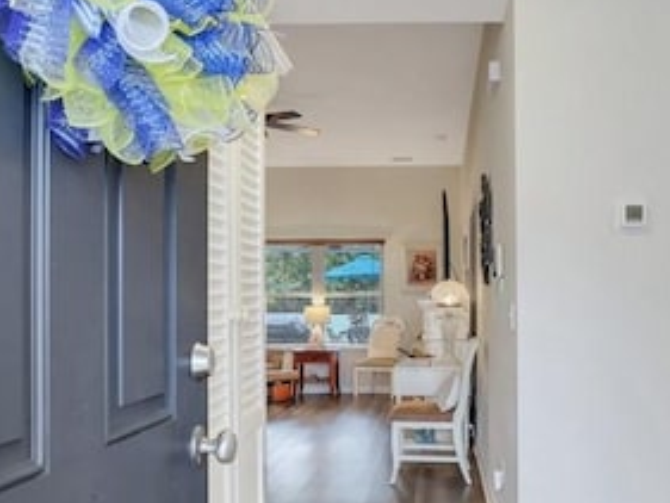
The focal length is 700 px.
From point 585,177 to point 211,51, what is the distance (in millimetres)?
2214

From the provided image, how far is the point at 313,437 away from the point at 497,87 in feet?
11.8

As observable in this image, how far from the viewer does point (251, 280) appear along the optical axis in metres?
2.10

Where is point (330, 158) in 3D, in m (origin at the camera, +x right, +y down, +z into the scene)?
(-0.01, -1.01, 7.78)

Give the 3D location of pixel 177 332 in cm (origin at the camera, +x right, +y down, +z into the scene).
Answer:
(-24, 13, 111)

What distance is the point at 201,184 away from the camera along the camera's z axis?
48.7 inches

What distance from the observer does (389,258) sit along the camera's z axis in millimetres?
8781

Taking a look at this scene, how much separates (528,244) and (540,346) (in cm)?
41

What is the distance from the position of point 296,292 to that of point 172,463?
26.8ft

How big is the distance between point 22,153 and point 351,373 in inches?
325

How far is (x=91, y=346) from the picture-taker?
34.0 inches

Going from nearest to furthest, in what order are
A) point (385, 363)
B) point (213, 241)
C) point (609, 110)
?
point (213, 241)
point (609, 110)
point (385, 363)

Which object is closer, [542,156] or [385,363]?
[542,156]

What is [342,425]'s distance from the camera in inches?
256

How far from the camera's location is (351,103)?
5.56m

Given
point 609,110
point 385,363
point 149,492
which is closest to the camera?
point 149,492

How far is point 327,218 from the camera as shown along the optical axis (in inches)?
351

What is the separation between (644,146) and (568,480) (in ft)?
4.42

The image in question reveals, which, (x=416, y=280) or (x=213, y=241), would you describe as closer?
(x=213, y=241)

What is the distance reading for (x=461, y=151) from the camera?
7.22 metres

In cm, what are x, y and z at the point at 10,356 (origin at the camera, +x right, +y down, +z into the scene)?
(-31, 10, 71)

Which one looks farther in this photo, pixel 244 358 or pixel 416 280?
pixel 416 280

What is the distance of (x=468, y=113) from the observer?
19.0ft
